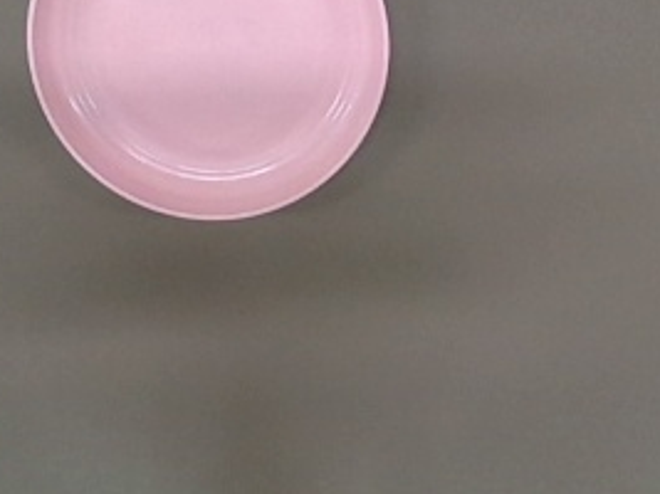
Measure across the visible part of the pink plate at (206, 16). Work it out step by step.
Physical size ≈ 19.8 cm
Edges: (28, 41), (386, 41)
Apparent size = 386 - 28 = 358 px
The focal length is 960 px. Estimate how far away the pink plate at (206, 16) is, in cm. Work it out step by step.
Depth = focal length * physical size / apparent size = 960 * 19.8 / 358 = 53.1 cm
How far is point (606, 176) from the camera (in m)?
0.590
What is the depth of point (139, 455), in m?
0.645
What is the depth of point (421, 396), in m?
0.639
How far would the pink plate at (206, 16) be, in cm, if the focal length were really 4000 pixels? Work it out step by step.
Depth = focal length * physical size / apparent size = 4000 * 19.8 / 358 = 221.2 cm
